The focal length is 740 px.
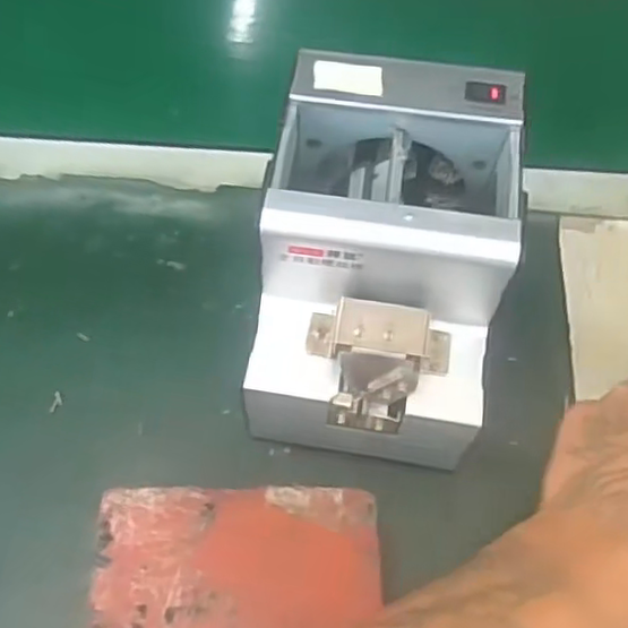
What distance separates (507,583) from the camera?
306mm

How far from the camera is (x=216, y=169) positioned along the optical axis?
0.527 m

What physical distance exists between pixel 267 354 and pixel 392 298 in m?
0.072

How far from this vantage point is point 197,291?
50.0cm

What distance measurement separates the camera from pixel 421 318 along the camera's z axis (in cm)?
37.2

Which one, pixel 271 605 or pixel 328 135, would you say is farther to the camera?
pixel 328 135

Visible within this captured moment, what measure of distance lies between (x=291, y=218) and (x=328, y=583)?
17.9 cm

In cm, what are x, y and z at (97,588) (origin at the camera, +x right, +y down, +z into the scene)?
(-10.8, 13.7, 36.5)

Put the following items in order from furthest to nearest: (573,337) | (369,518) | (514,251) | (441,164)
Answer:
(573,337)
(441,164)
(369,518)
(514,251)

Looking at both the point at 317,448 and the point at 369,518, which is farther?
the point at 317,448

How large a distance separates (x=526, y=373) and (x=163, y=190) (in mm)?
278

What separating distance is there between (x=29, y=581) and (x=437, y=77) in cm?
41.8

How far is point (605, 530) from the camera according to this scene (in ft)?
1.043

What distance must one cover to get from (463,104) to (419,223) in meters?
0.082

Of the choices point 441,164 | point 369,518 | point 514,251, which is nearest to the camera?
point 514,251

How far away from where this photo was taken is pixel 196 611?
36.3 centimetres

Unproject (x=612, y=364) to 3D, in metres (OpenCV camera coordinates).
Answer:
(0.186, 0.032, 0.481)

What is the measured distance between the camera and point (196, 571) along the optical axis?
0.372 meters

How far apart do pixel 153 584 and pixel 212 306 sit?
18.9 cm

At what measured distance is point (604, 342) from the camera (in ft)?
1.600

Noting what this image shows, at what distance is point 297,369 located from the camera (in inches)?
15.31

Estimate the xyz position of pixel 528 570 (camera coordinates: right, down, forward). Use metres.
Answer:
(0.086, 0.103, 0.308)

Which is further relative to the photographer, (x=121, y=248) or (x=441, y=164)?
(x=121, y=248)
